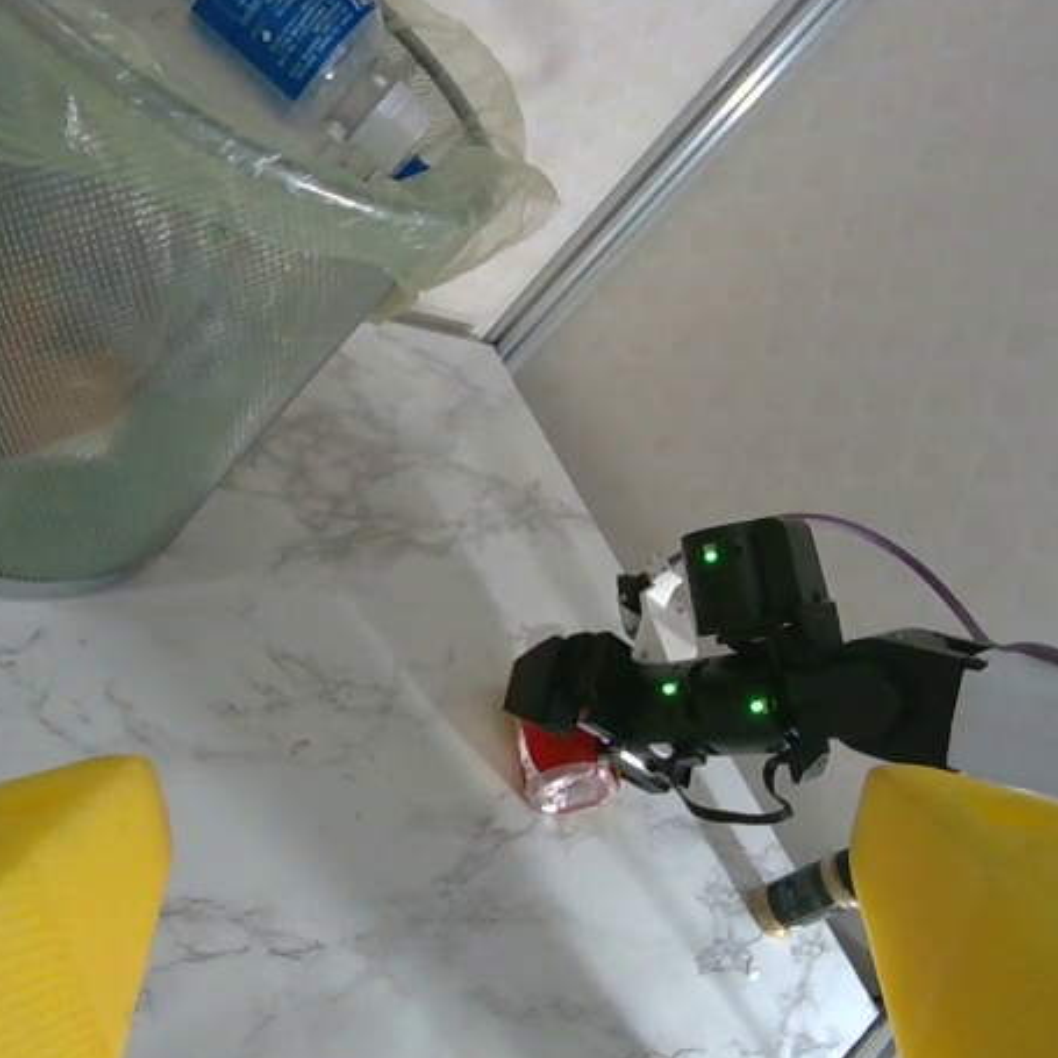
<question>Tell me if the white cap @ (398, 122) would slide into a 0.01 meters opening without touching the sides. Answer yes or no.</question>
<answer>No</answer>
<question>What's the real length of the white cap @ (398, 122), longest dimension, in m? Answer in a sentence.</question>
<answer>Along its longest axis, the white cap @ (398, 122) measures 0.031 meters.</answer>
